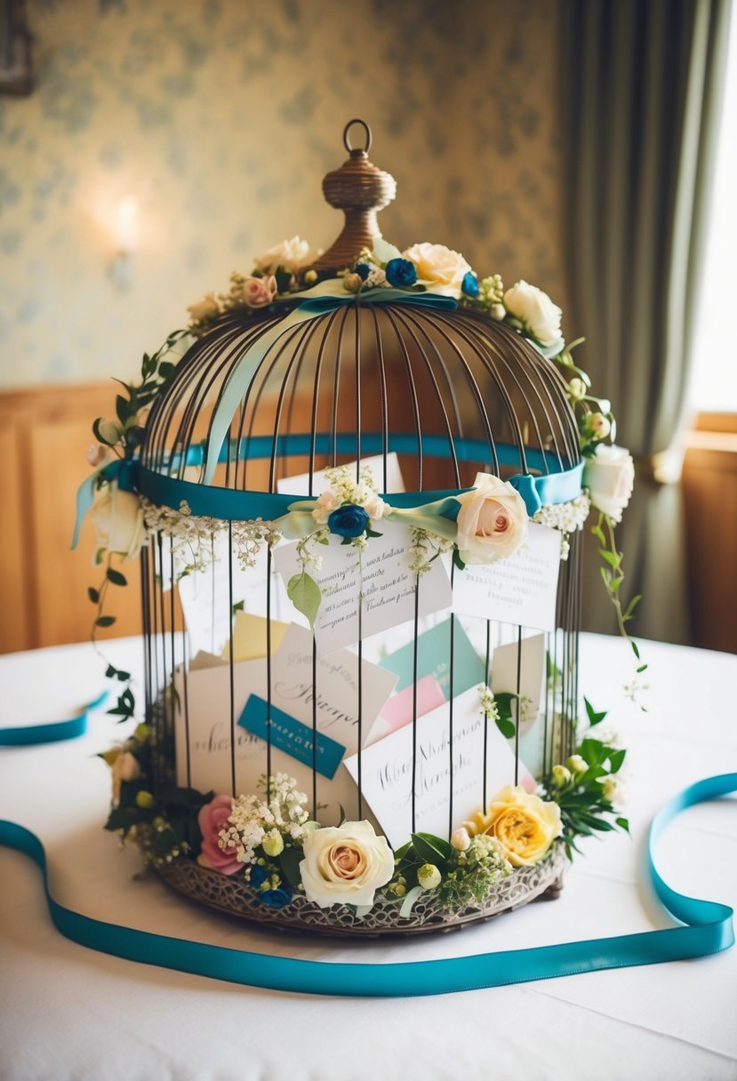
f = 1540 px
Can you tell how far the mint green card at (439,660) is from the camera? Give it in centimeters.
98.7 centimeters
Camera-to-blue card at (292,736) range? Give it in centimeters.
94.3 centimeters
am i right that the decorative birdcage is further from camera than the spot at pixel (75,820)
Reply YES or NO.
NO
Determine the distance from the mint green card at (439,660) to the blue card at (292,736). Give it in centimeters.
11.1 centimeters
